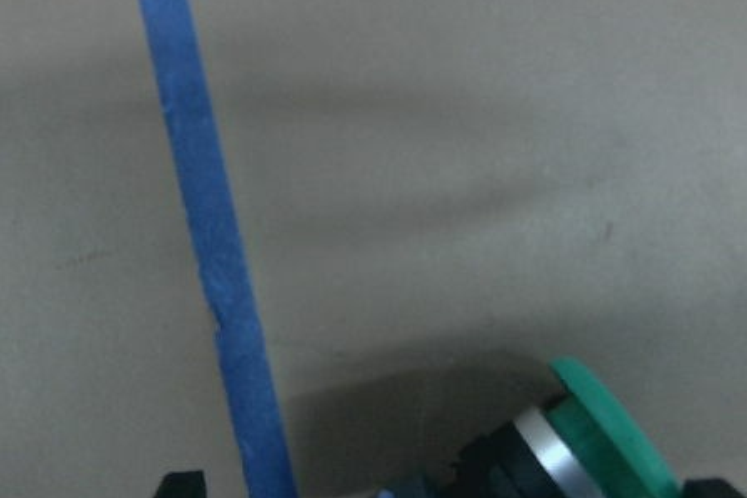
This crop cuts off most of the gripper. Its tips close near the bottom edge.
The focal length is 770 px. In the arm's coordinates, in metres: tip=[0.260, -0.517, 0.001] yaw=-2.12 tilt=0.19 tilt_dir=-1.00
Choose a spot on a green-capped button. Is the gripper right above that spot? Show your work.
Green-capped button: at (555, 488)
Where the gripper would land: (437, 486)
Offset right in the picture: about 0.021 m
Offset up in the picture: about 0.004 m
Picture right, in the arm's axes = (cos(yaw), sin(yaw)) = (cos(-2.12), sin(-2.12)) = (-0.522, -0.853)
Picture up, in the arm's axes = (-sin(yaw), cos(yaw)) = (0.853, -0.522)
Move = offset right * picture right + offset up * picture up = 0.021 * (-0.522, -0.853) + 0.004 * (0.853, -0.522) = (-0.008, -0.020) m
Target = tip + move = (0.260, -0.517) + (-0.008, -0.020) = (0.252, -0.537) m
Length of the move = sqrt((-0.008)^2 + (-0.020)^2) = 0.022 m
Lined up (within 0.02 m)? 0.022 >= 0.02, so no
